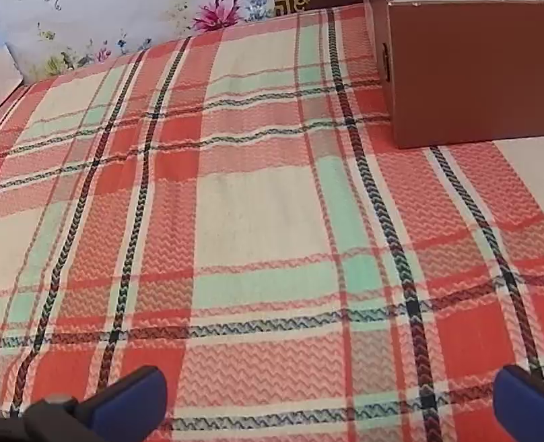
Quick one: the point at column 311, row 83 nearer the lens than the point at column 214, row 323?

no

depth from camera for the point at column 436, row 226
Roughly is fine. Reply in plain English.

From where the picture was taken, the point at column 436, row 226 is about 26 centimetres away.

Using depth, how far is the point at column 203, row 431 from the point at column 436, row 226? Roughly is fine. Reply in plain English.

The segment joining the point at column 203, row 431 and the point at column 436, row 226 has a length of 16 centimetres.

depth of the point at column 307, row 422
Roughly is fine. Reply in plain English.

The camera's distance to the point at column 307, row 422 comes out to 20 centimetres.

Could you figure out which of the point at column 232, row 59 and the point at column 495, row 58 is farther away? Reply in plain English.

As for the point at column 232, row 59 and the point at column 495, row 58, the farther away is the point at column 232, row 59.

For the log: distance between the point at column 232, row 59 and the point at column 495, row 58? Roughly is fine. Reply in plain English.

The point at column 232, row 59 and the point at column 495, row 58 are 25 centimetres apart.

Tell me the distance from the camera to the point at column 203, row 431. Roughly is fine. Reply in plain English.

The range from the camera to the point at column 203, row 431 is 20 centimetres.

